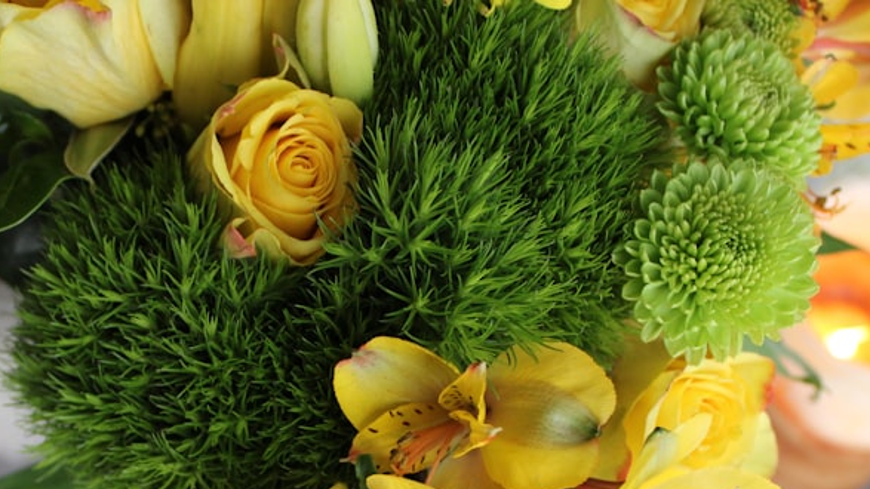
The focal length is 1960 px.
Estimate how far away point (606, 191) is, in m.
0.447
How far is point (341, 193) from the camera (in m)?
0.443
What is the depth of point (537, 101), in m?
0.443
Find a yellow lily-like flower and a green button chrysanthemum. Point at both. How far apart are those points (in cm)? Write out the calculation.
Yellow lily-like flower: pixel (477, 423), depth ≈ 41.1 cm
Green button chrysanthemum: pixel (719, 258), depth ≈ 43.0 cm
Difference across the image ≈ 6.6 cm
Depth difference = 43.0 − 41.1 = 1.9 cm
Straight-line distance = √(difference across the image² + depth difference²) = √(6.6² + 1.9²) = 6.9 cm
